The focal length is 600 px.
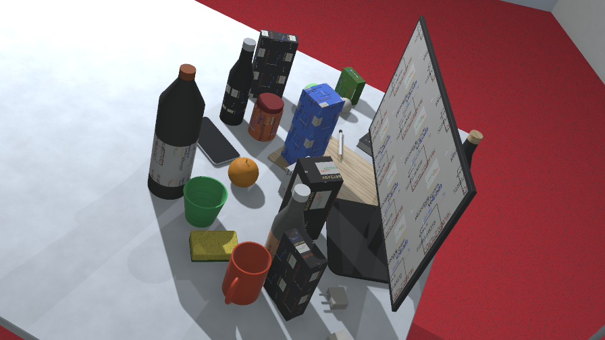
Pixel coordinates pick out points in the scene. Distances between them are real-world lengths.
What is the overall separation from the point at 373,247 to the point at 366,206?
128mm

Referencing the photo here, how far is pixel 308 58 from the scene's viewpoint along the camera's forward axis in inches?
71.86

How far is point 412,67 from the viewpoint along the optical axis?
4.000 feet

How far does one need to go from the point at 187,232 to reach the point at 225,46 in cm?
71.7

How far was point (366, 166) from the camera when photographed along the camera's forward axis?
152.4 cm

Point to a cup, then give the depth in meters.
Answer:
(203, 197), 1.269 meters

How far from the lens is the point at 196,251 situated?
1.16 m

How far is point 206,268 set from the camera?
117.1 cm

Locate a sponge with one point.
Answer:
[212, 245]

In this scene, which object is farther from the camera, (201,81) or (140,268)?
(201,81)

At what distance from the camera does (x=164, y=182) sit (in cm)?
123.5

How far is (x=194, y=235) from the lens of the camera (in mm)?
1188

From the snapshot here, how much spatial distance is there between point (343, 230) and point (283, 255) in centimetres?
27.4

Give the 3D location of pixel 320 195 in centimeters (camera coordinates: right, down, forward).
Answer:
(3.6, 5.0, 118.8)

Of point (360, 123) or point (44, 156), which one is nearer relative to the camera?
point (44, 156)

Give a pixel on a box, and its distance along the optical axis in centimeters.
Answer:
(350, 85), 167.4 centimeters

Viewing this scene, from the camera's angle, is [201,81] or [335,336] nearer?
[335,336]

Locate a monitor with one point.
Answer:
(405, 180)

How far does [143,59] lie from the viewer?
159.9 cm

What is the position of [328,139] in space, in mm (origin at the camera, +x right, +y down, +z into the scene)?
(62, -71, 1419)

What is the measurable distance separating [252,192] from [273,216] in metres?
0.08
